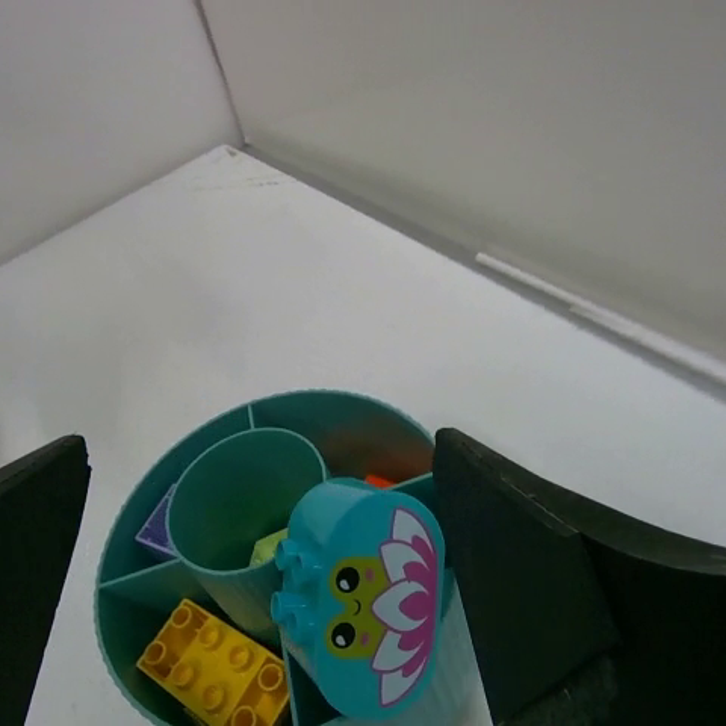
fingers to the yellow brick how far
Round it. Say it as you would aloud. -> twelve centimetres
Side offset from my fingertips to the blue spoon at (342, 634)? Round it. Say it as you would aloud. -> no blue spoon visible
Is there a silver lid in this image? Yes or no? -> no
